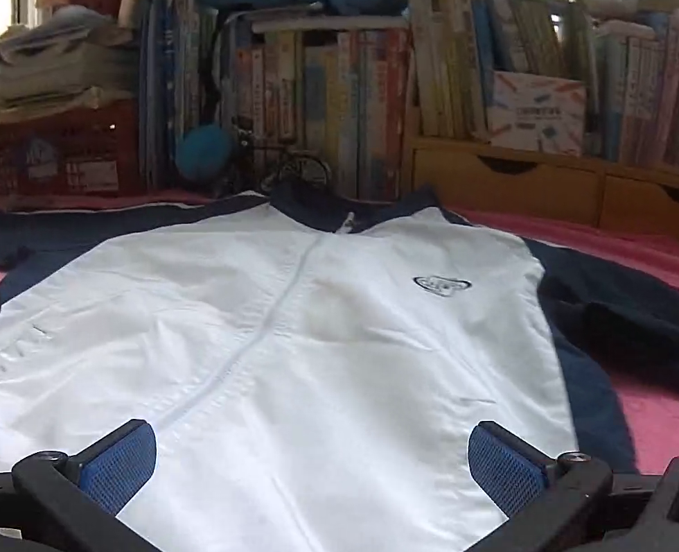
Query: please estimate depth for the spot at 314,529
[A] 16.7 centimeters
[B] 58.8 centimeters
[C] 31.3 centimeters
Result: A
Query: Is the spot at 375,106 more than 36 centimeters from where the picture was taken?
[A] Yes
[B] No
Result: A
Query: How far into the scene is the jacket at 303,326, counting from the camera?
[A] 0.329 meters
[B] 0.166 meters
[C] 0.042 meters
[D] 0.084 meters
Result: A
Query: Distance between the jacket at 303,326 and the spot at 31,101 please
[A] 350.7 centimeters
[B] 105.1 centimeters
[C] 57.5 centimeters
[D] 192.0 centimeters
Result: C
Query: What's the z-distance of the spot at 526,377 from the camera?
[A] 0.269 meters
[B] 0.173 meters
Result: A
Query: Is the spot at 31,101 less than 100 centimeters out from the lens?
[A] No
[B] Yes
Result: B
